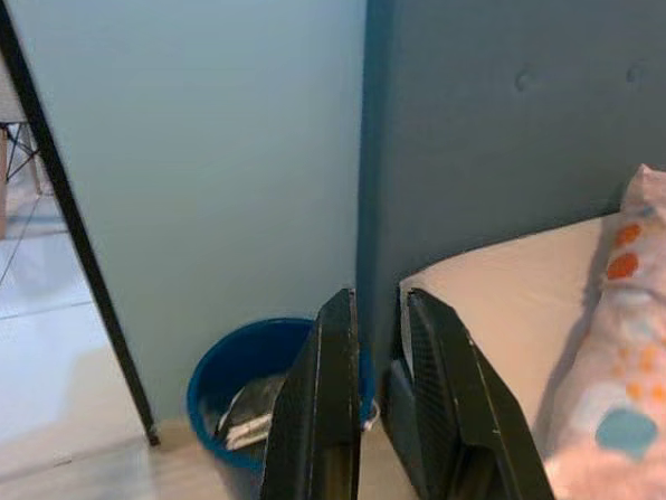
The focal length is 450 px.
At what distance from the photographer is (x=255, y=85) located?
0.600m

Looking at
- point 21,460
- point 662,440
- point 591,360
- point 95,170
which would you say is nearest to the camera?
point 662,440

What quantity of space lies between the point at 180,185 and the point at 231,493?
612 mm

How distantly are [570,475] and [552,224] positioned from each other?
552 mm

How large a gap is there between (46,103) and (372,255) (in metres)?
0.492

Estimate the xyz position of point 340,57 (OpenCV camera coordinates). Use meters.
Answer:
(0.010, -0.260, 0.611)

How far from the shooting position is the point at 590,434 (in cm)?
38.3

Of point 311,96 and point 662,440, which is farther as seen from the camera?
point 311,96

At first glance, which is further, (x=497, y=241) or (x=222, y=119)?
(x=497, y=241)

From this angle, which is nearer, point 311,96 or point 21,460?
point 311,96

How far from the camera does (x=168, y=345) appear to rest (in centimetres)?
81.0

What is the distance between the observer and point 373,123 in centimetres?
63.8

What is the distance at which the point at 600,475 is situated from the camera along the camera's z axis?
35.8 centimetres

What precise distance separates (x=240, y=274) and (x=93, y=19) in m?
0.416

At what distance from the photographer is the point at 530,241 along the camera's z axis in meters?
0.773

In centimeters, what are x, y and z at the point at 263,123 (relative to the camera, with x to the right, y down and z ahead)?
(-9.7, -17.6, 63.4)

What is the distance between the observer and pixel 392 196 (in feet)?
2.194

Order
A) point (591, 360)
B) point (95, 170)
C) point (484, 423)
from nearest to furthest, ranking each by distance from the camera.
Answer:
1. point (484, 423)
2. point (591, 360)
3. point (95, 170)

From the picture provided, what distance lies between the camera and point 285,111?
2.076 feet

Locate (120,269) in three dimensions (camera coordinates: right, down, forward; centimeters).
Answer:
(-32.5, 2.9, 69.7)

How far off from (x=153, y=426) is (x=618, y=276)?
2.849 feet

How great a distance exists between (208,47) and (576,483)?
1.938 ft

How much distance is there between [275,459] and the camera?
6.6 centimetres
